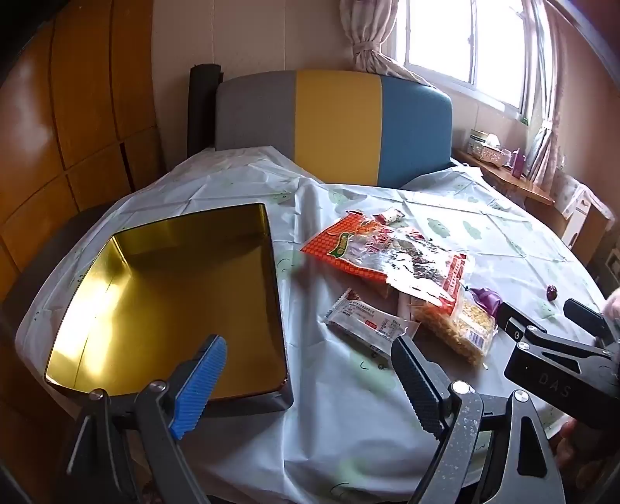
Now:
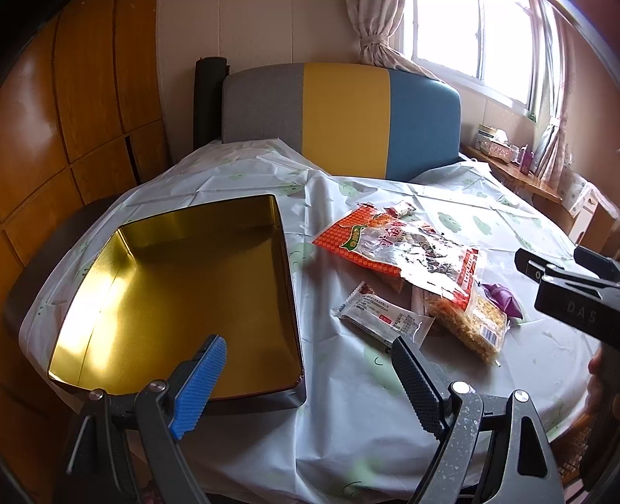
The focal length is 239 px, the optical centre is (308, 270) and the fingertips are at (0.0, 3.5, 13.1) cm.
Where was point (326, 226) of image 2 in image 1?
[315, 234]
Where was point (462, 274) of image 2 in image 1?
[448, 279]
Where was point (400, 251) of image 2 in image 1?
[387, 258]
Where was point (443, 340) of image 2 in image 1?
[429, 345]
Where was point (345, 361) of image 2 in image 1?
[331, 366]
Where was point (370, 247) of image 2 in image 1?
[357, 254]
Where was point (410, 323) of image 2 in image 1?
[395, 328]
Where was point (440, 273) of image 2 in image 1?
[426, 279]
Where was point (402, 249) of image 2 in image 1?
[388, 256]
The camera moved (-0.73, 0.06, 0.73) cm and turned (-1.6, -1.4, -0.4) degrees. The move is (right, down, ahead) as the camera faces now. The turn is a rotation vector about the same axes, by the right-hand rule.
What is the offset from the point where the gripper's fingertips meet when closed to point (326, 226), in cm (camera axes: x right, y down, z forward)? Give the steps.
Same point in image 1: (315, 234)
Lens distortion: small
Without the rotation = (315, 234) rotated by (1.6, 1.4, 0.4) degrees = (321, 227)
Parallax in x = 321 - 326 = -5 px, too small to triangulate
Estimated depth ≈ 33.0 cm
Right of the camera = (x - centre x) * depth / focal length = (326 - 308) * 33.0 / 239 = 2.5 cm
Down from the camera = (y - centre y) * depth / focal length = (226 - 270) * 33.0 / 239 = -6.1 cm
From the fingertips = (right, down, depth) - fingertips = (2.5, -6.1, 33.0) - (0.0, 3.5, 13.1) = (2.5, -9.6, 19.9) cm
Between the fingers? no
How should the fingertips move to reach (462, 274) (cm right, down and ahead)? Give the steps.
Same point in image 1: (448, 279)
Lens distortion: too large to triangulate
Estimated depth ≈ 22.3 cm
Right of the camera ≈ 17.0 cm
Down from the camera ≈ 0.4 cm
From the fingertips = (right, down, depth) - fingertips = (17.0, 0.4, 22.3) - (0.0, 3.5, 13.1) = (17.0, -3.1, 9.2) cm
Between the fingers? no
